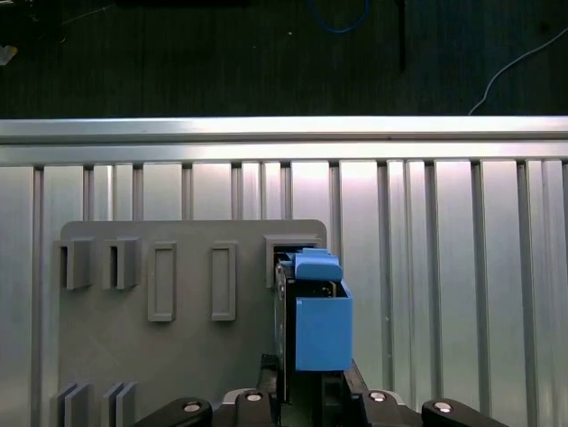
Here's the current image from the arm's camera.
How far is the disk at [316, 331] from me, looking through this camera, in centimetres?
12.5 centimetres.

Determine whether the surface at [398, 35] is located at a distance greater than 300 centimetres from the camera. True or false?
false

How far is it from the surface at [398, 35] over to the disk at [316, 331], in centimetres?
It's about 124.5 centimetres.

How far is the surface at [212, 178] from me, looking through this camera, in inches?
Depth: 11.3 inches.

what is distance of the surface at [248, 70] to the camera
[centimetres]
The surface at [248, 70] sits about 111.6 centimetres away.

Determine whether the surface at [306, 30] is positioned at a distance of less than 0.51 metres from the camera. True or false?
false

